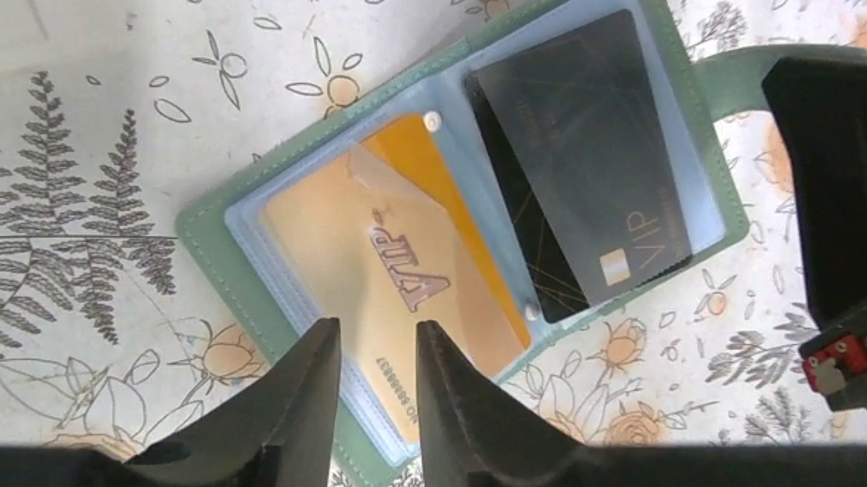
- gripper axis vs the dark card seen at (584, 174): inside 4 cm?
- no
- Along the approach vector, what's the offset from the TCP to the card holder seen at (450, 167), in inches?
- 2.3 in more.
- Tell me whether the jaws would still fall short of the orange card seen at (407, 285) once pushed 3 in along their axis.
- no
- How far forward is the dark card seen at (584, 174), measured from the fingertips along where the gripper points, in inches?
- That'd be 2.4 in.
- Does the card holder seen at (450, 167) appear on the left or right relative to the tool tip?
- The answer is right.
